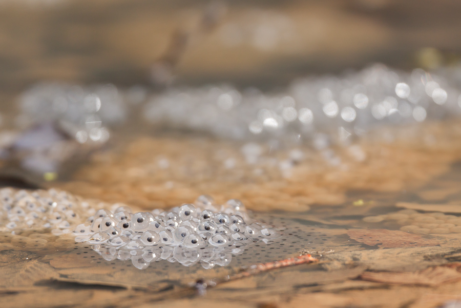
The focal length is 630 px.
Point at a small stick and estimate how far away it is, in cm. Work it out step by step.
Location: (256, 270)
Edges: (195, 287), (316, 258)
Size in the image = sqrt((316 - 195)^2 + (287 - 258)^2) = 124 px
Actual size: about 4.5 cm
Depth = focal length * actual size / size in the image = 630 * 4.5 / 124 = 22.9 cm
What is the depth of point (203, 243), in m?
0.248
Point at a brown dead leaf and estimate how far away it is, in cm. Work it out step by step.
Location: (389, 238)
Edges: (347, 234), (438, 243)
Size in the image = sqrt((438 - 347)^2 + (243 - 234)^2) = 91 px
Actual size: about 3.6 cm
Depth = focal length * actual size / size in the image = 630 * 3.6 / 91 = 24.9 cm
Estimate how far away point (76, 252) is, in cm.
24.5
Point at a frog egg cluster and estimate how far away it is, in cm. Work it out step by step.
Location: (173, 234)
Edges: (75, 235), (275, 232)
Size in the image = sqrt((275 - 75)^2 + (235 - 232)^2) = 200 px
Actual size: about 8.0 cm
Depth = focal length * actual size / size in the image = 630 * 8.0 / 200 = 25.2 cm
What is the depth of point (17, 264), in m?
0.237
